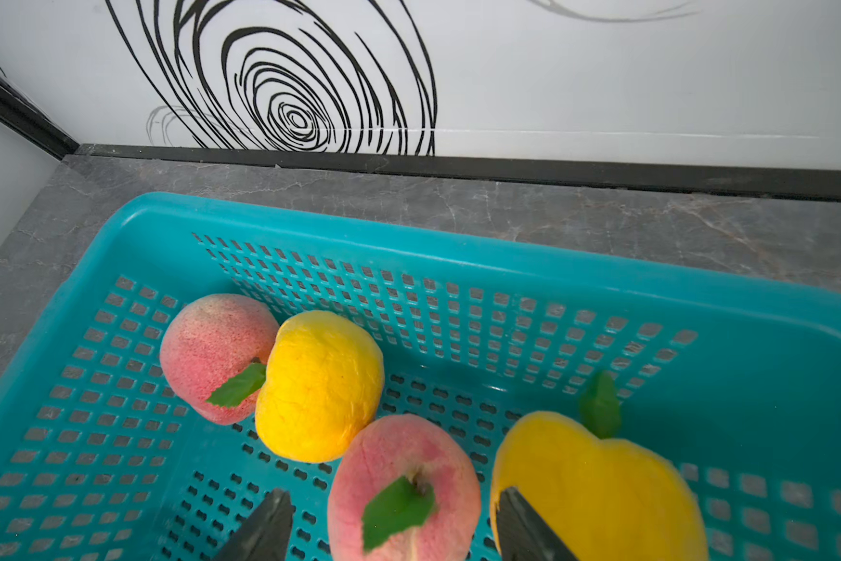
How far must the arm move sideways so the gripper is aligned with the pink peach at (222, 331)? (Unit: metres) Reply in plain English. I need to move sideways to line up with the pink peach at (222, 331), and the move is 0.107 m to the left.
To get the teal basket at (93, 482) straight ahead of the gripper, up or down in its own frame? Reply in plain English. To aim directly at the teal basket at (93, 482), the end effector must shift, in its own frame, down.
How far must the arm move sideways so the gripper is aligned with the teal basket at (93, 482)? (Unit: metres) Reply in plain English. I need to move sideways to line up with the teal basket at (93, 482), and the move is 0.189 m to the left.
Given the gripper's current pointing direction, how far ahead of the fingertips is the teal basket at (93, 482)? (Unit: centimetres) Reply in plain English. Along the gripper's pointing direction, the teal basket at (93, 482) lies ahead of the fingertips by 6.3 cm.
